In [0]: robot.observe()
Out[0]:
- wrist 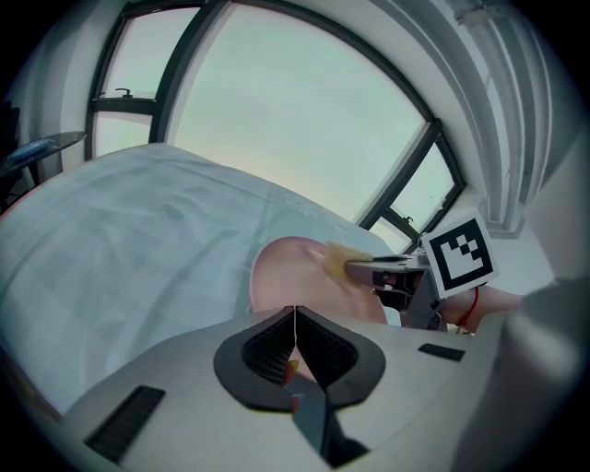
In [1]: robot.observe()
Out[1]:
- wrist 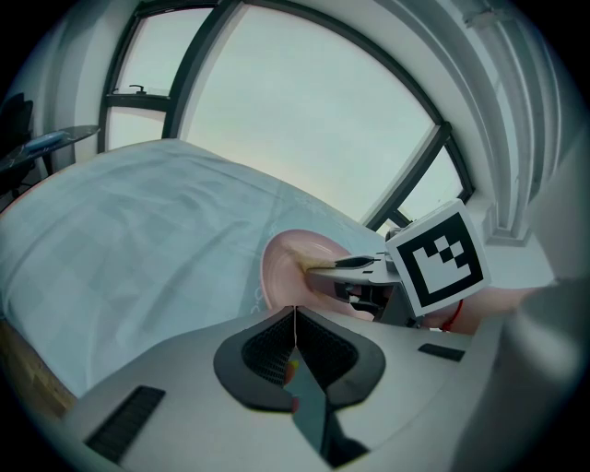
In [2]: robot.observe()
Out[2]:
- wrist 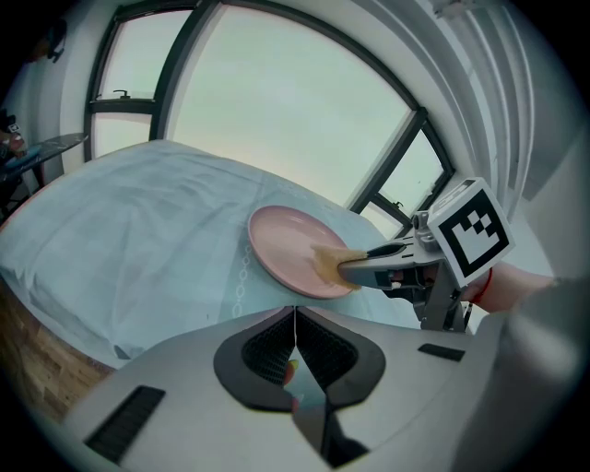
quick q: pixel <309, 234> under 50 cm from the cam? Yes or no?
Yes
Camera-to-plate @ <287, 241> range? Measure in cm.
30 cm
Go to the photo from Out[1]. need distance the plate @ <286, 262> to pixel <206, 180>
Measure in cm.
29 cm
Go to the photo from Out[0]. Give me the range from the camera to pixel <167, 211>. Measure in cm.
20 cm
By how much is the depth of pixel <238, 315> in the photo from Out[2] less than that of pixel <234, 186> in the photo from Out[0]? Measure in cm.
22 cm
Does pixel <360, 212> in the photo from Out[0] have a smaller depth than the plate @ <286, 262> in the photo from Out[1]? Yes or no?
No
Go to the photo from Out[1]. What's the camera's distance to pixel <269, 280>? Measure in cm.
19 cm
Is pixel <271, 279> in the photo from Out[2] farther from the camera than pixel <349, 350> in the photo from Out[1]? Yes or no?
Yes
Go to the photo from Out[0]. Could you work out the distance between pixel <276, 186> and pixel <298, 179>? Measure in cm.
39 cm
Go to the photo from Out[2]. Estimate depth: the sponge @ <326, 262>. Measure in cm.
20 cm
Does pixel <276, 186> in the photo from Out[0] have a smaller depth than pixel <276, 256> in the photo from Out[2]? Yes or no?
No
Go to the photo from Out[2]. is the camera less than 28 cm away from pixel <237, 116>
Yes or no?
No
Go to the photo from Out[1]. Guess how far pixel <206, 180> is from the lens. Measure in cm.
30 cm
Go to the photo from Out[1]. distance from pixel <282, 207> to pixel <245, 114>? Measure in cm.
69 cm
